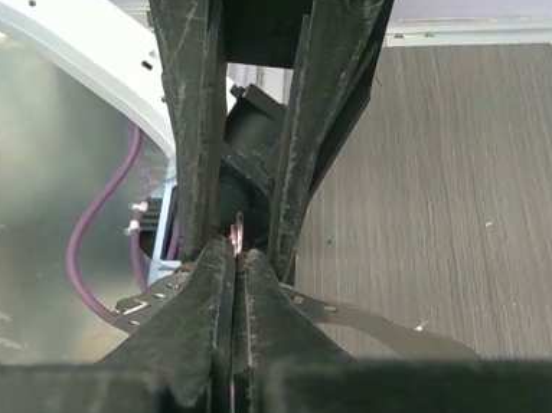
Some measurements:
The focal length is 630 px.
Prompt: Relative to the camera, is the spot at (144, 123) nearer than the spot at (477, 252)? Write 1 for yes and 0 for no.
Response: 1

Prompt: How far off is the spot at (87, 232) from the spot at (379, 202) in m? Reply in plain English.
Response: It's about 0.273 metres.

Prompt: Of the spot at (365, 291) and the spot at (2, 75), which sits deeper in the scene? Reply in plain English.
Response: The spot at (2, 75), it's more distant.

Prompt: How far apart, point to point, are the spot at (365, 284) and the spot at (2, 75) in m? Reply in plain English.
Response: Approximately 0.475 metres.

Prompt: How far into the scene is the spot at (365, 284), counting from the camera in m? Reply in plain English.
Response: It's 0.532 metres away.

